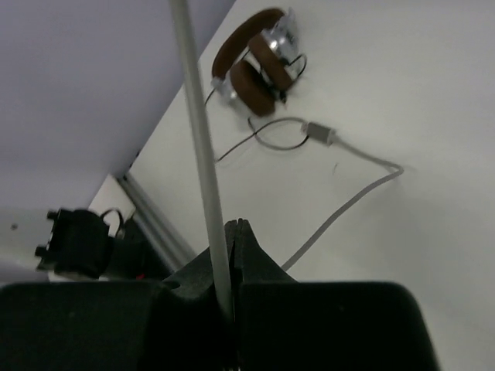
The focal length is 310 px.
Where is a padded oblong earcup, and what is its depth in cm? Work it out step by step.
Pixel: (250, 85)
Endpoints: (233, 65), (270, 113)
Apparent span = √((270 − 233)² + (113 − 65)²) = 61 px
Actual span ≈ 7.9 cm
Depth = focal length × actual span / apparent span = 310 × 7.9 / 61 = 40.1 cm
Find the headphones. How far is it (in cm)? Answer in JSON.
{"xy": [268, 34], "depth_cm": 38.4}
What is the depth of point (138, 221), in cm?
54.0
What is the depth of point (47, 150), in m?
0.60
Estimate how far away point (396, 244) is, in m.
0.26
